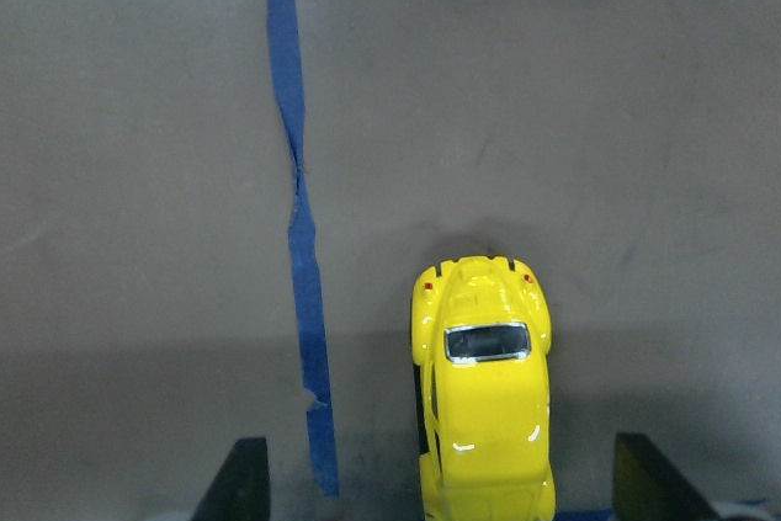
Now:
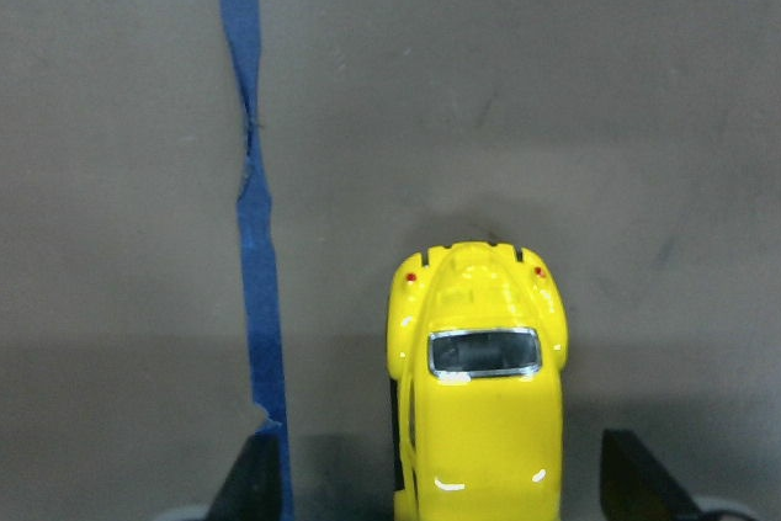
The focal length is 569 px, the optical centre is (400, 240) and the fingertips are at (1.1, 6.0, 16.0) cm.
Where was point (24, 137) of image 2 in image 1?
[118, 186]
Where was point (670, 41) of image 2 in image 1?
[623, 95]
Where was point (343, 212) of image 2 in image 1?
[372, 236]
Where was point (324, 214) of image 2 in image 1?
[357, 238]
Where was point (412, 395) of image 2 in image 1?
[433, 377]
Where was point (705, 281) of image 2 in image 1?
[659, 279]
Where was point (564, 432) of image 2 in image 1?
[551, 401]
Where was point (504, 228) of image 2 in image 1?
[500, 243]
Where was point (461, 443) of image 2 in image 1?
[472, 412]
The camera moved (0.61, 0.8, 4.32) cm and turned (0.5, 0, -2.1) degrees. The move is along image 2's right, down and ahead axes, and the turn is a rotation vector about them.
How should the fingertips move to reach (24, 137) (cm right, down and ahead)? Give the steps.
Match in image 1: (118, 186)
Lens distortion: small
With the camera's turn undone = (118, 186) rotated by (-0.5, 0, 2.1) degrees = (120, 181)
Parallax in x = 120 - 24 = 96 px
Pixels from centre = 120 - 400 = -280 px
Depth = (focal length * move right - pixels from centre * move ahead) / parallax = (569 * 0.61 - (-280) * 4.32) / 96 = (347.09 - (-1209.6)) / 96 = 1556.69 / 96 = 16.2 cm
Right of the camera = (x - centre x) * depth / focal length = (24 - 400) * 16.2 / 569 = -10.7 cm
Down from the camera = (y - centre y) * depth / focal length = (137 - 240) * 16.2 / 569 = -2.9 cm
Offset = (right, down, depth) - fingertips = (-10.7, -2.9, 16.2) - (1.1, 6.0, 16.0) = (-11.8, -8.9, 0.2) cm
Would the fingertips close on that exact spot? no
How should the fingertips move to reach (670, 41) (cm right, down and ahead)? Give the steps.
Match in image 1: (623, 95)
Lens distortion: small
With the camera's turn undone = (623, 95) rotated by (-0.5, 0, 2.1) degrees = (628, 109)
Parallax in y = 109 - 41 = 68 px
Pixels from centre = 109 - 240 = -131 px
Depth = (focal length * move down - pixels from centre * move ahead) / parallax = (569 * 0.8 - (-131) * 4.32) / 68 = (455.2 - (-565.92)) / 68 = 1021.12 / 68 = 15.0 cm
Right of the camera = (x - centre x) * depth / focal length = (670 - 400) * 15.0 / 569 = 7.1 cm
Down from the camera = (y - centre y) * depth / focal length = (41 - 240) * 15.0 / 569 = -5.2 cm
Offset = (right, down, depth) - fingertips = (7.1, -5.2, 15.0) - (1.1, 6.0, 16.0) = (6.0, -11.2, -1.0) cm
Would the fingertips close on that exact spot? no
